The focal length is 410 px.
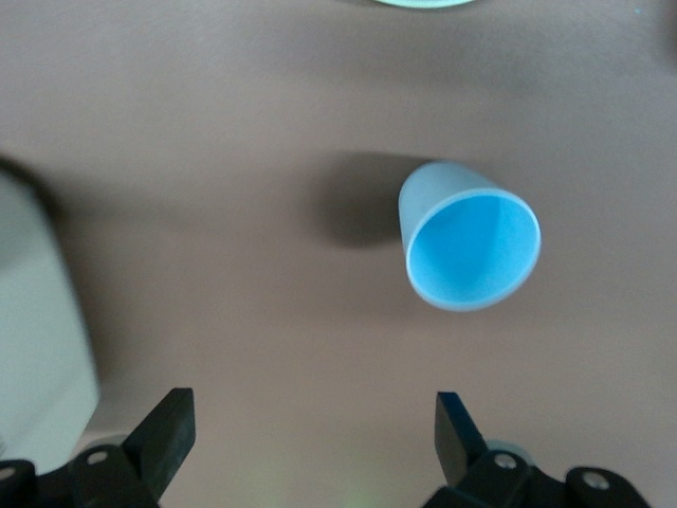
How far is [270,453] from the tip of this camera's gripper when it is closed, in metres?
0.33

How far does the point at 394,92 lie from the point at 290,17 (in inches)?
2.99

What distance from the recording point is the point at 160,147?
27.0 cm

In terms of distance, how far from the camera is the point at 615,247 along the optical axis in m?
0.33

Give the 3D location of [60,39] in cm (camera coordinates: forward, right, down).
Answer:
(23.5, -16.2, -12.6)

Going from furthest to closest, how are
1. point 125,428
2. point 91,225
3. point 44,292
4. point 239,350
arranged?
1. point 125,428
2. point 239,350
3. point 91,225
4. point 44,292

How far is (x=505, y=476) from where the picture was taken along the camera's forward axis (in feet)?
0.32

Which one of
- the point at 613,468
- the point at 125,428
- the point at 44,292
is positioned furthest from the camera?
the point at 613,468

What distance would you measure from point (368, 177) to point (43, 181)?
0.22 metres

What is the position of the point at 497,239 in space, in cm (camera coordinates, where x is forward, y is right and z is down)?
(26.0, 9.9, -1.2)

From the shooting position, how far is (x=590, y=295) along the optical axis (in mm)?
359

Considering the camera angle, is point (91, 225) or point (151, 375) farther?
point (151, 375)

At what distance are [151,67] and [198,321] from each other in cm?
19.7

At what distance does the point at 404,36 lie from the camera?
0.24 m

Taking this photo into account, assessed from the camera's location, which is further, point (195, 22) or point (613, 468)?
point (613, 468)

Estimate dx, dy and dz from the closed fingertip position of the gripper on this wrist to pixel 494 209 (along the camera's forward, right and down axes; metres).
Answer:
(0.096, 0.108, -0.094)

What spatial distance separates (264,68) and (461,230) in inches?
6.60

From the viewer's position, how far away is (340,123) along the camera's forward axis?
269mm

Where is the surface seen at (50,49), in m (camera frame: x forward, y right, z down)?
(0.237, -0.170, -0.122)

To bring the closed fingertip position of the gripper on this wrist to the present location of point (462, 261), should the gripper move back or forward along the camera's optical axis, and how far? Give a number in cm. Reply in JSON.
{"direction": "forward", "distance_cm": 11.1}

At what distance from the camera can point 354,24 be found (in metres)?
0.24

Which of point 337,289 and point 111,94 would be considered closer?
point 111,94

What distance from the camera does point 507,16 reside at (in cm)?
24.3

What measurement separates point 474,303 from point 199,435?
1.070 ft

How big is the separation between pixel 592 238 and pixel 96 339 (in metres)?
0.42

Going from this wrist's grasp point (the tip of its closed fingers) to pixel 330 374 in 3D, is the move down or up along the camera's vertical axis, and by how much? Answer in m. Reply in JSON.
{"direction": "down", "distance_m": 0.047}

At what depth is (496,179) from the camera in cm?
29.7
